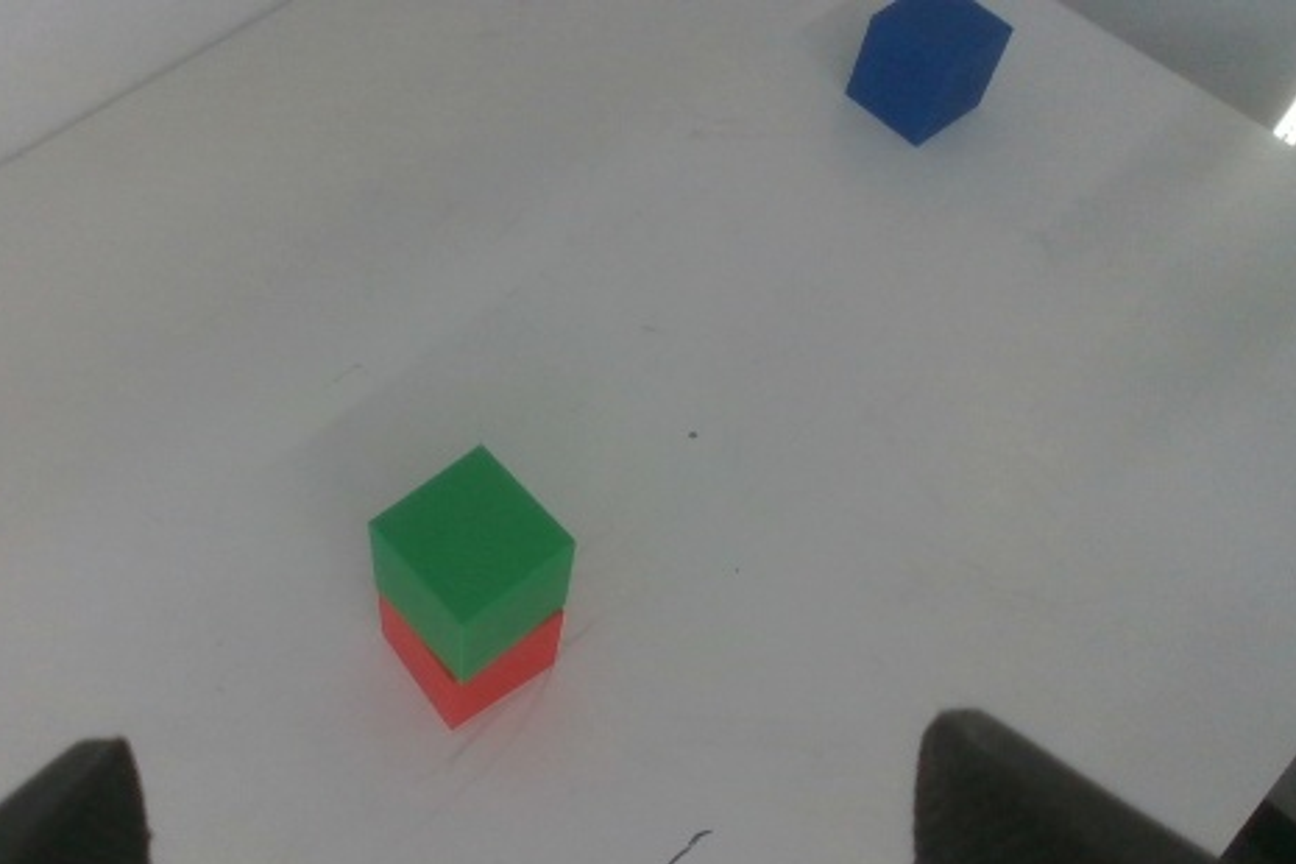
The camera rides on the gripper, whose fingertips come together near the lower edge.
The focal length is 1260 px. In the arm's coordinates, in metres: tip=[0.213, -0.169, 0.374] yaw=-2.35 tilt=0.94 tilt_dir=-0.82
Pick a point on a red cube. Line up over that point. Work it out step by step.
Red cube: pixel (503, 675)
Spot straight below the gripper: below the picture
Offset right in the picture ≈ 0.010 m
Offset up in the picture ≈ 0.163 m
Picture right, in the arm's axes = (cos(yaw), sin(yaw)) = (cos(-2.35), sin(-2.35)) = (-0.703, -0.711)
Picture up, in the arm's axes = (-sin(yaw), cos(yaw)) = (0.711, -0.703)
Move = offset right · picture right + offset up · picture up = 0.010 · (-0.703, -0.711) + 0.163 · (0.711, -0.703) = (0.109, -0.122) m
Target = tip + move = (0.213, -0.169) + (0.109, -0.122) = (0.322, -0.291) m
Distance to move = √(0.109² + (-0.122)²) = 0.164 m
Lined up already (within 0.02 m)? 0.164 ≥ 0.02, so no
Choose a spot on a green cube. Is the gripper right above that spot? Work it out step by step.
Green cube: pixel (475, 544)
Spot straight below the gripper: below the picture
Offset right in the picture ≈ -0.001 m
Offset up in the picture ≈ 0.175 m
Picture right, in the arm's axes = (cos(yaw), sin(yaw)) = (cos(-2.35), sin(-2.35)) = (-0.703, -0.711)
Picture up, in the arm's axes = (-sin(yaw), cos(yaw)) = (0.711, -0.703)
Move = offset right · picture right + offset up · picture up = -0.001 · (-0.703, -0.711) + 0.175 · (0.711, -0.703) = (0.125, -0.122) m
Target = tip + move = (0.213, -0.169) + (0.125, -0.122) = (0.338, -0.291) m
Distance to move = √(0.125² + (-0.122)²) = 0.175 m
Lined up (within 0.02 m)? 0.175 ≥ 0.02, so no
